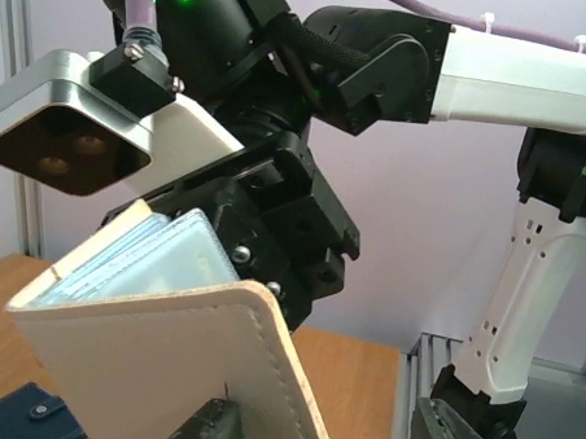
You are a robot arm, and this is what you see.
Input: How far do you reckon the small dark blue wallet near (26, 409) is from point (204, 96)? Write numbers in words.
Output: Four hundred seventy-nine millimetres
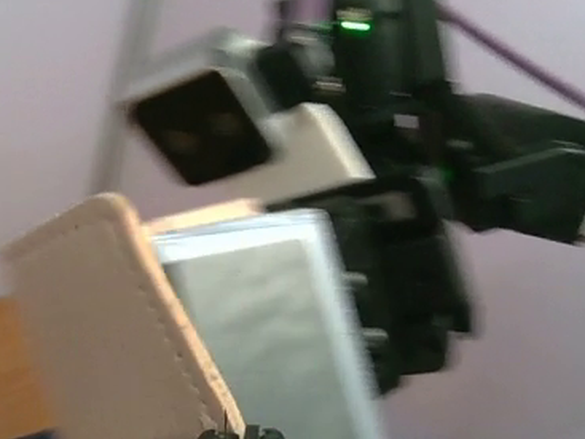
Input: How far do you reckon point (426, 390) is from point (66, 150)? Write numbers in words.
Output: Five hundred eighty-eight millimetres
